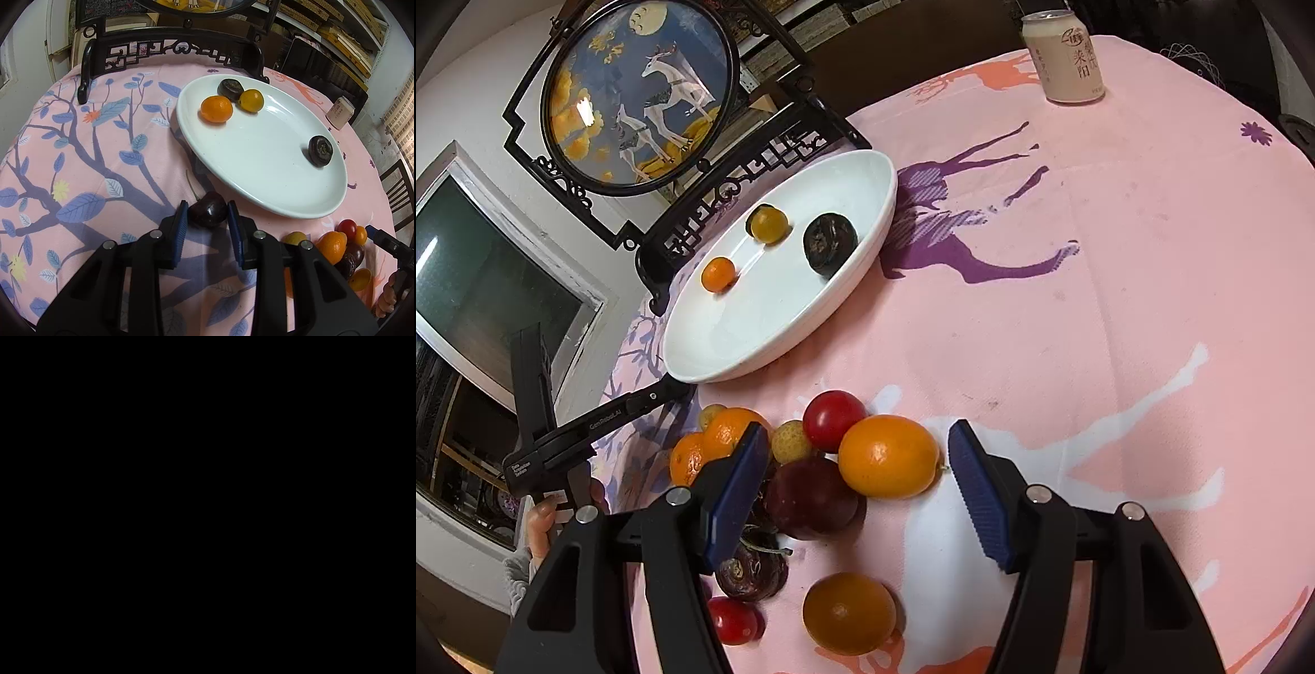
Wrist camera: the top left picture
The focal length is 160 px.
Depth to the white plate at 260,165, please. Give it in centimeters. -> I'd estimate 17.1 cm.
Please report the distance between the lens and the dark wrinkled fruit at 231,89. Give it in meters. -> Around 0.218 m.
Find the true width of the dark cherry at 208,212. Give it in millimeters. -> It measures about 30 mm.
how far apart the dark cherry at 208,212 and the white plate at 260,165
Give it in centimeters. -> Just about 9.1 cm.
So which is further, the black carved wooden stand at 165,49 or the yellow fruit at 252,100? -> The black carved wooden stand, by depth.
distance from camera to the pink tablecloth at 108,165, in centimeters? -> That's 13.4 cm.
